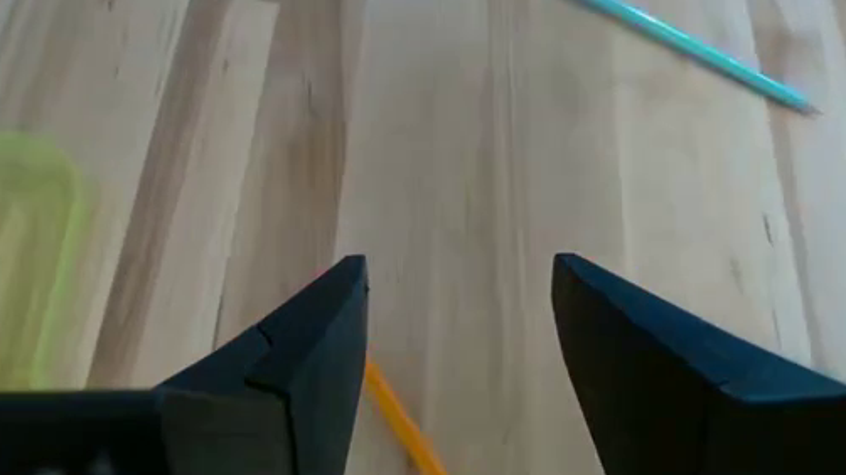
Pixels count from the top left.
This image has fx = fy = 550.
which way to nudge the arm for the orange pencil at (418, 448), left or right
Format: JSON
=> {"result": "left"}
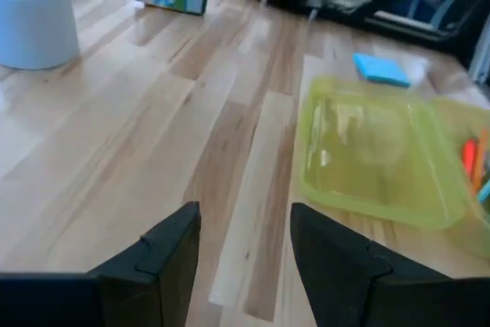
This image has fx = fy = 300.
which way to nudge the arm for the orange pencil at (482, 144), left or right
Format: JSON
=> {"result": "right"}
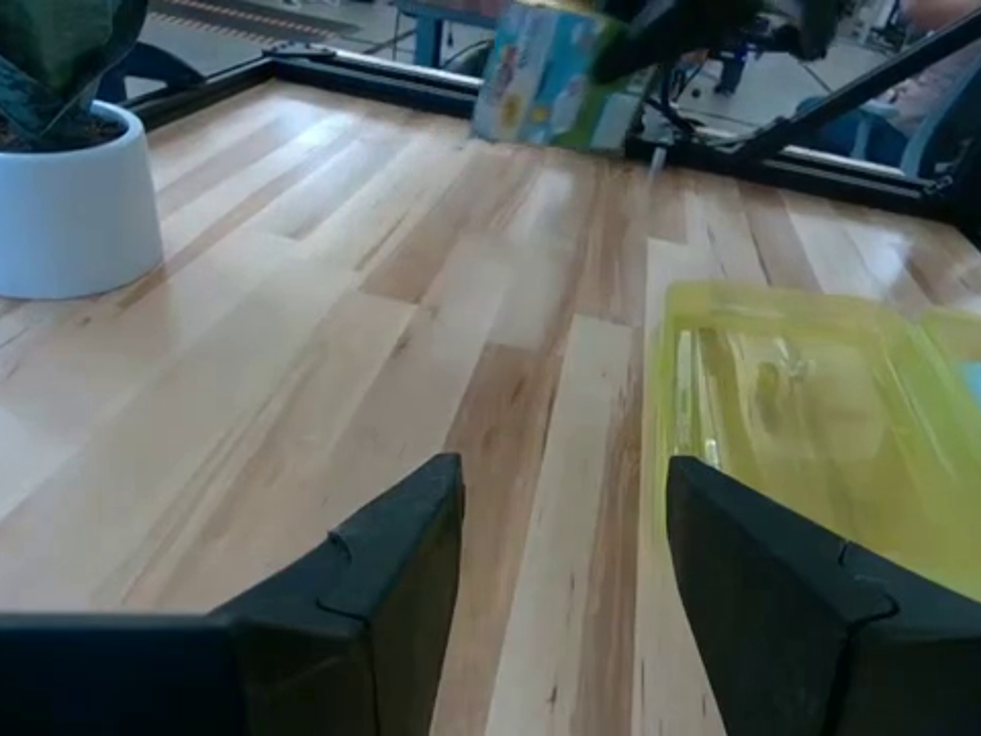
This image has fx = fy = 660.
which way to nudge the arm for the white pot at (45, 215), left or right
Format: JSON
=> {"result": "left"}
